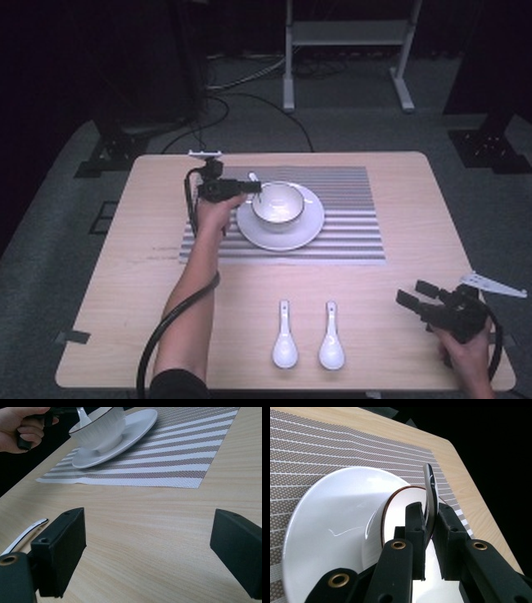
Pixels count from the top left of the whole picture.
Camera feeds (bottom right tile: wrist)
### How distant is point (359,450) from point (336,532)?
[1] 0.417 m
[2] 0.125 m
[3] 0.228 m
[2]

### What's the depth to point (359,450)?
[1] 0.242 m
[2] 0.701 m
[3] 0.412 m
[4] 1.193 m
[1]

### how far away is point (275,478) from the camera in this shot
[1] 0.111 m
[2] 0.157 m
[3] 0.314 m
[4] 0.222 m
[2]

